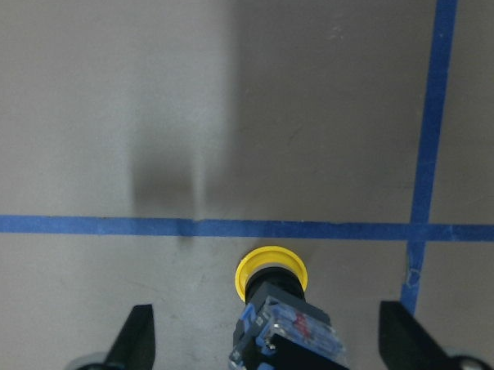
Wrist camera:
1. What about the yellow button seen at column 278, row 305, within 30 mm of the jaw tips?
yes
